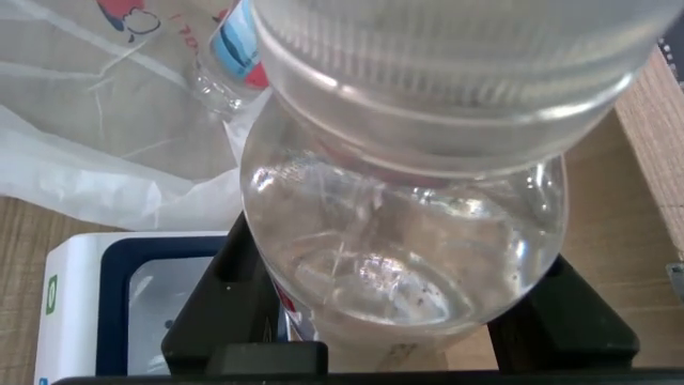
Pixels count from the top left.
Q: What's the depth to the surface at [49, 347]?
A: The camera is 155 millimeters from the surface at [49, 347].
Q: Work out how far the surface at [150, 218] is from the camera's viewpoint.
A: Roughly 189 millimeters.
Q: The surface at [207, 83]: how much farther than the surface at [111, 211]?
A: I'd say 114 millimeters.
